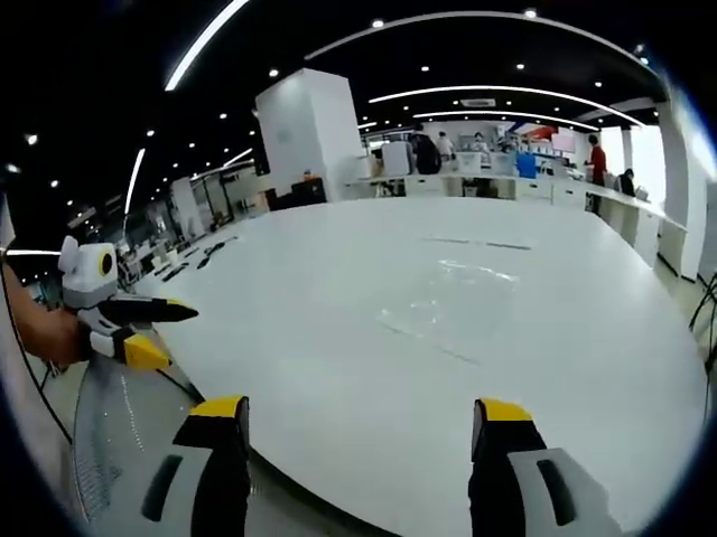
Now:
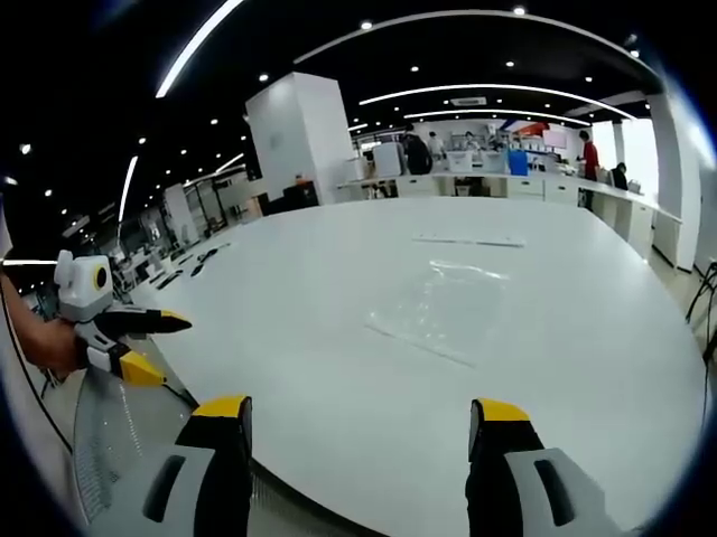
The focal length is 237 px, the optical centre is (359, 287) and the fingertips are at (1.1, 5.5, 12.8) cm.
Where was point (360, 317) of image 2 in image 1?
[366, 313]
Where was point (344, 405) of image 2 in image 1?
[349, 400]
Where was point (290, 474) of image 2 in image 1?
[291, 468]
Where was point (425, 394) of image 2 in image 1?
[430, 391]
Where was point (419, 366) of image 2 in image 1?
[425, 363]
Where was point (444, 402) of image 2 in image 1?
[449, 399]
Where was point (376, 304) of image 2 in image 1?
[384, 302]
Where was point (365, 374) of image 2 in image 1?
[371, 370]
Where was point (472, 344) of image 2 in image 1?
[478, 343]
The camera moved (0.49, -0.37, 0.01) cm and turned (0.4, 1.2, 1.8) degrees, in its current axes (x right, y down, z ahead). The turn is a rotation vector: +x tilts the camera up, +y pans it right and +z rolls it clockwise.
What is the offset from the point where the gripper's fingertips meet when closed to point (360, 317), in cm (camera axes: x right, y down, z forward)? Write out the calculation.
Same point in image 1: (366, 313)
Lens distortion: small
Corrected for the turn = (366, 313) rotated by (-0.4, -1.2, -1.8) degrees = (362, 315)
Shift in x = 362 - 360 = 2 px, too small to triangulate
Depth by eye ≈ 36.6 cm
Right of the camera = (x - centre x) * depth / focal length = (360 - 359) * 36.6 / 237 = 0.2 cm
Down from the camera = (y - centre y) * depth / focal length = (317 - 287) * 36.6 / 237 = 4.6 cm
From the fingertips = (right, down, depth) - fingertips = (0.2, 4.6, 36.6) - (1.1, 5.5, 12.8) = (-0.9, -0.9, 23.8) cm
Between the fingers? no
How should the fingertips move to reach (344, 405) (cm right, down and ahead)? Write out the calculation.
Same point in image 1: (349, 400)
Lens distortion: small
Corrected for the turn = (349, 400) rotated by (-0.4, -1.2, -1.8) degrees = (348, 402)
Shift in x = 348 - 344 = 4 px, too small to triangulate
Depth by eye ≈ 23.2 cm
Right of the camera ≈ -1.6 cm
Down from the camera ≈ 12.7 cm
From the fingertips = (right, down, depth) - fingertips = (-1.6, 12.7, 23.2) - (1.1, 5.5, 12.8) = (-2.7, 7.2, 10.4) cm
Between the fingers? no
